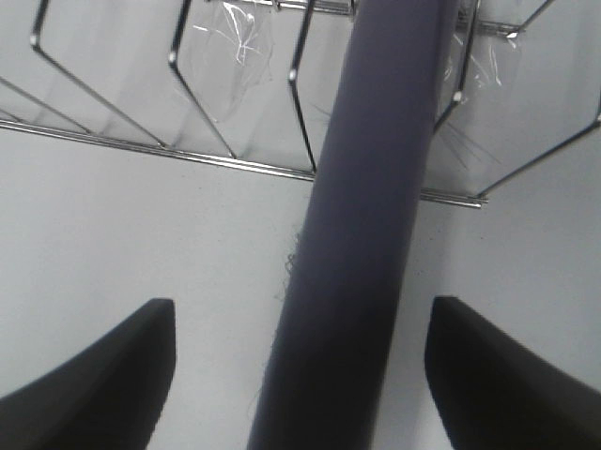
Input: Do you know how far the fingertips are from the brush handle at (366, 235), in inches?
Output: 1.2 in
